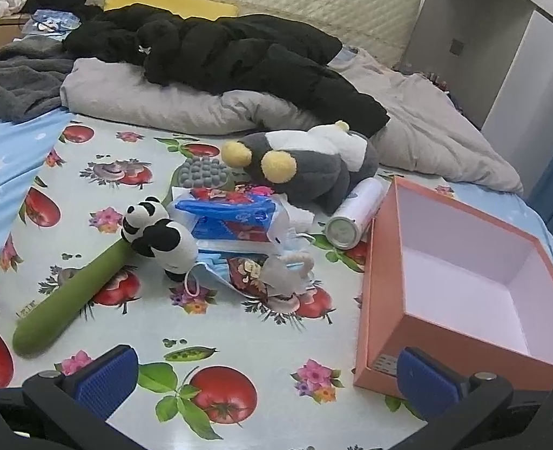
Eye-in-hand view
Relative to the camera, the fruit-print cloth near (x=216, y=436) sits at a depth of 34.6 cm.
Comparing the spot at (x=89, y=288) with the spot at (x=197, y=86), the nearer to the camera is the spot at (x=89, y=288).
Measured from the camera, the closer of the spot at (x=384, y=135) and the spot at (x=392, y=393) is the spot at (x=392, y=393).
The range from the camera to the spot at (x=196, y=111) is 84.7 cm.
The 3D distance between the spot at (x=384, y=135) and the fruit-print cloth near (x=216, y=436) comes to 80.0 cm.
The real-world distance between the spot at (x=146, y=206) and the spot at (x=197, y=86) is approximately 52.4 cm.
